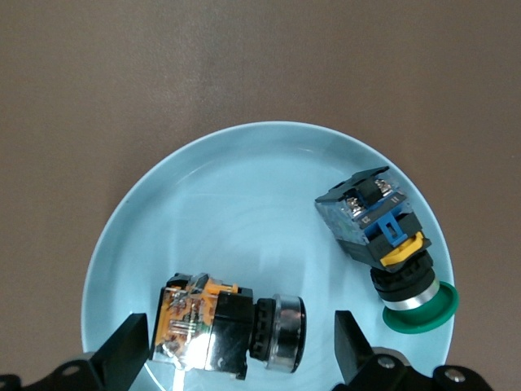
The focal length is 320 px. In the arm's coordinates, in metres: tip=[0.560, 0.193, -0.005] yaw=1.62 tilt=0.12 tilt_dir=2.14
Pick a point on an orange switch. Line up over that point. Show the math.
Orange switch: pixel (232, 332)
Spot straight below the gripper: (243, 318)
Offset right in the picture: about -0.007 m
Offset up in the picture: about 0.006 m (measured parallel to the ground, though from here the point appears below the landing spot)
Picture right, in the arm's axes = (cos(yaw), sin(yaw)) = (cos(1.62), sin(1.62)) = (-0.049, 0.999)
Picture up, in the arm's axes = (-sin(yaw), cos(yaw)) = (-0.999, -0.049)
Move = offset right * picture right + offset up * picture up = -0.007 * (-0.049, 0.999) + 0.006 * (-0.999, -0.049) = (-0.006, -0.007) m
New position = tip + move = (0.560, 0.193) + (-0.006, -0.007) = (0.554, 0.186) m
Distance to move = sqrt((-0.006)^2 + (-0.007)^2) = 0.009 m
Lined up to begin with (within 0.02 m)? 0.009 < 0.02, so yes
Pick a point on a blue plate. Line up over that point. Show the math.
Blue plate: pixel (244, 163)
Spot straight below the gripper: (243, 318)
Offset right in the picture: about 0.002 m
Offset up in the picture: about 0.081 m
Picture right, in the arm's axes = (cos(yaw), sin(yaw)) = (cos(1.62), sin(1.62)) = (-0.049, 0.999)
Picture up, in the arm's axes = (-sin(yaw), cos(yaw)) = (-0.999, -0.049)
Move = offset right * picture right + offset up * picture up = 0.002 * (-0.049, 0.999) + 0.081 * (-0.999, -0.049) = (-0.081, -0.002) m
New position = tip + move = (0.560, 0.193) + (-0.081, -0.002) = (0.479, 0.191) m
Distance to move = sqrt((-0.081)^2 + (-0.002)^2) = 0.081 m
Lined up to begin with (within 0.02 m)? 0.081 >= 0.02, so no
